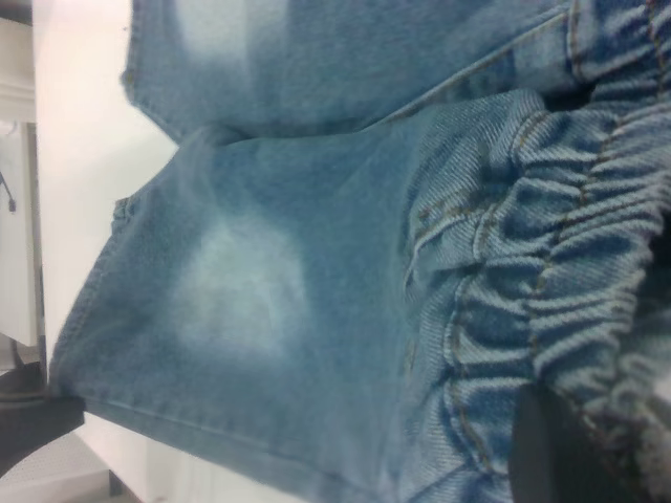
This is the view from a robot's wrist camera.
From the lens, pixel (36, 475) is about 3435 mm away.
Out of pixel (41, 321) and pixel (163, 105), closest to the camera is pixel (163, 105).
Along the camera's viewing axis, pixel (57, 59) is 765 mm out.
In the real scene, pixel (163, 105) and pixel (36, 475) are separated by 3512 mm, point to point.
